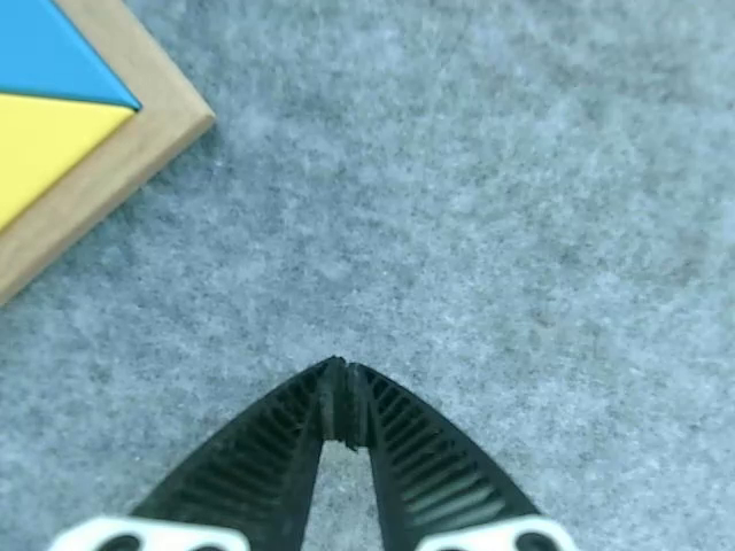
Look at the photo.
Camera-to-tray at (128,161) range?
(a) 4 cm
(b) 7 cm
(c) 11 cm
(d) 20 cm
c
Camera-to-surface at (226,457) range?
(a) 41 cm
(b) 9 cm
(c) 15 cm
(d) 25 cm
b
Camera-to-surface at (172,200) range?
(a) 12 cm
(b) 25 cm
a
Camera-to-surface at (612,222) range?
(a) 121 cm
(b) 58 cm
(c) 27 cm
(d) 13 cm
d
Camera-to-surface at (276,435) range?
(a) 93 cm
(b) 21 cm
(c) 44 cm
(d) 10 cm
d
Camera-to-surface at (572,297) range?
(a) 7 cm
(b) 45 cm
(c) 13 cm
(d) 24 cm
c
